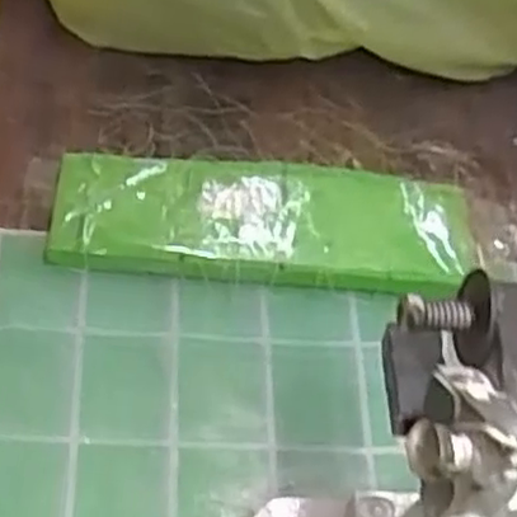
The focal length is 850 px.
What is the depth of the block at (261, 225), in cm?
37.0
